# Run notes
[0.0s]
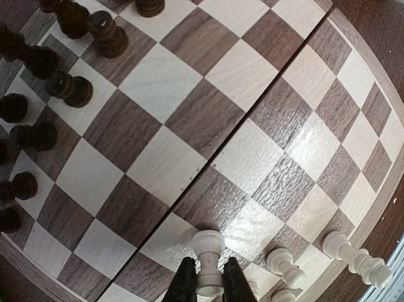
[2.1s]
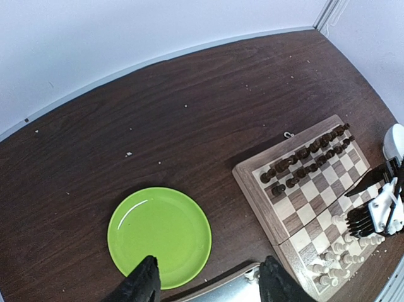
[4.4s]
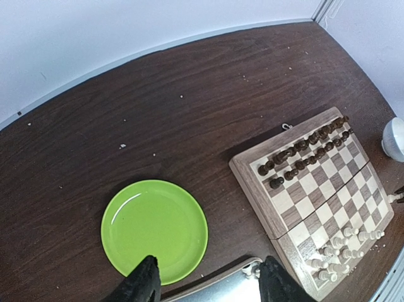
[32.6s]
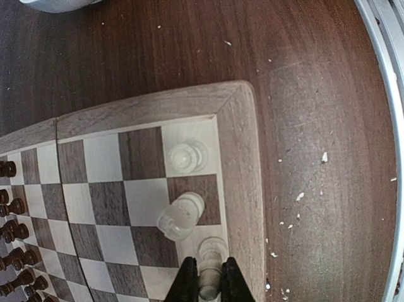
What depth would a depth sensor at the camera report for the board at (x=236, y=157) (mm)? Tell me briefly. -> It's 117 mm away.
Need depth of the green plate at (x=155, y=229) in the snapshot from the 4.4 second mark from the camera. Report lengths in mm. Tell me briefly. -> I'd say 285 mm.
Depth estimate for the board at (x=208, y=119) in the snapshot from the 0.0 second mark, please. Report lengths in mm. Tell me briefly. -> That's 102 mm.
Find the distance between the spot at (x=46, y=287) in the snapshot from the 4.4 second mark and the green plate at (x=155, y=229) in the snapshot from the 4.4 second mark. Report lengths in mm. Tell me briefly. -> 215 mm or so.
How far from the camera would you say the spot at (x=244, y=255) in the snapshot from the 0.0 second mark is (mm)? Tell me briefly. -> Close to 114 mm.
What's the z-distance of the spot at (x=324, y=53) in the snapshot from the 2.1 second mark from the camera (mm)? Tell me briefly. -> 550 mm from the camera.
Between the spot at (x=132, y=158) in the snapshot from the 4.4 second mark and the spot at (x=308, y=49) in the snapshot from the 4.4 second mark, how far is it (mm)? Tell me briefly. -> I get 546 mm.
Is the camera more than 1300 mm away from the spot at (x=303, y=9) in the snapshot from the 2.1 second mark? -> nope
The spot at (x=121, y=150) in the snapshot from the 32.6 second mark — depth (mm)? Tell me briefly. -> Looks like 126 mm.
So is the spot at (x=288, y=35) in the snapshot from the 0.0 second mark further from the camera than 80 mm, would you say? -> yep
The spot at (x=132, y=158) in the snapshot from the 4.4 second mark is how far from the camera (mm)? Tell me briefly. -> Roughly 324 mm.
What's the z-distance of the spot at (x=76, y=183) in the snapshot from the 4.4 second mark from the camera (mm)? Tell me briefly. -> Approximately 295 mm.
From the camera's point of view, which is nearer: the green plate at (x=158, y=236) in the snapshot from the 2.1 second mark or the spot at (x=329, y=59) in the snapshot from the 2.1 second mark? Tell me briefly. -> The green plate at (x=158, y=236) in the snapshot from the 2.1 second mark is in front.
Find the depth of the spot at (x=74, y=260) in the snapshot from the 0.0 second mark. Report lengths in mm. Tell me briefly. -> That's 99 mm.
